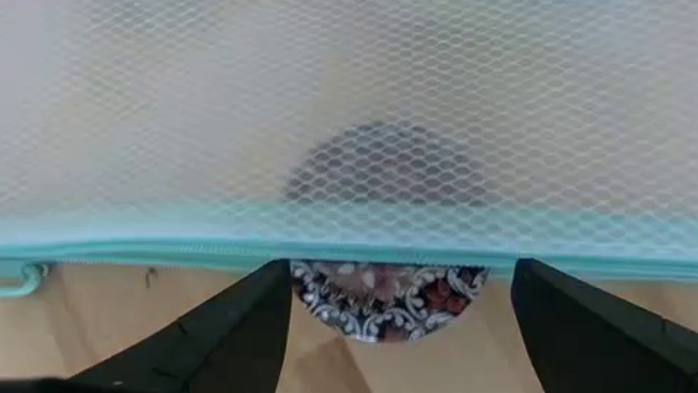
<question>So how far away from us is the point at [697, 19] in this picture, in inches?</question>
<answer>5.9</answer>
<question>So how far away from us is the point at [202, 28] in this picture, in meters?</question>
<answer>0.178</answer>
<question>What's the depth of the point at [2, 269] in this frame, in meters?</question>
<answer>0.190</answer>
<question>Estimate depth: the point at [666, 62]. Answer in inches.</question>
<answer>5.9</answer>
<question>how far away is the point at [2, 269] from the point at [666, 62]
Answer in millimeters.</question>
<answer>254</answer>
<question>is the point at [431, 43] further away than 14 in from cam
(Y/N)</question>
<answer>N.</answer>
